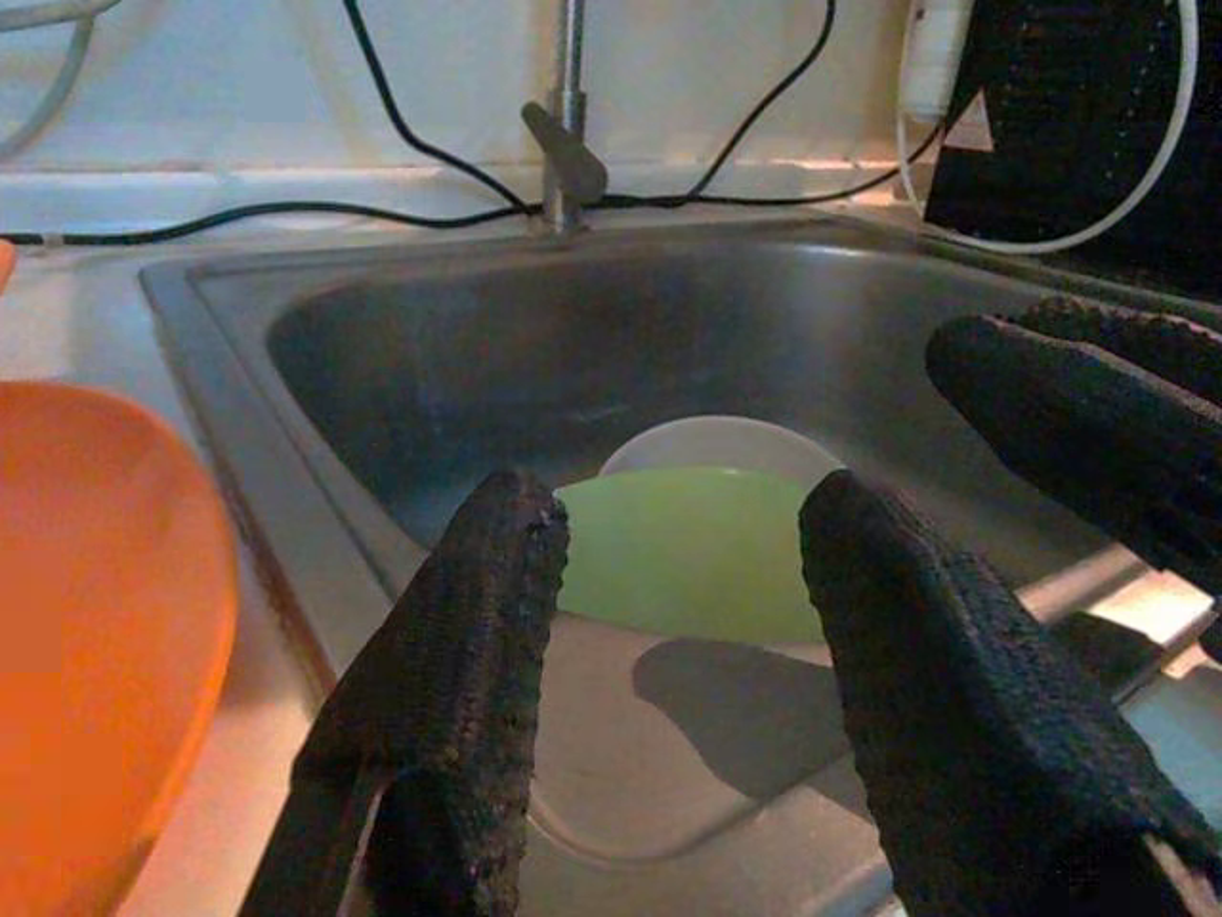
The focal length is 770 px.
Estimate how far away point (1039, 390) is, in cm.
14.8
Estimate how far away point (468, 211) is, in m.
0.53
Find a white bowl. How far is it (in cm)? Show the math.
Location: (715, 440)
Edges: (626, 443), (828, 454)
Size in the image = √((828 − 626)² + (454 − 443)²) = 202 px
Actual size ≈ 12.6 cm
Distance from the camera = focal length × actual size ÷ size in the image = 770 × 12.6 ÷ 202 = 48.0 cm
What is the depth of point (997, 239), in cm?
59.8
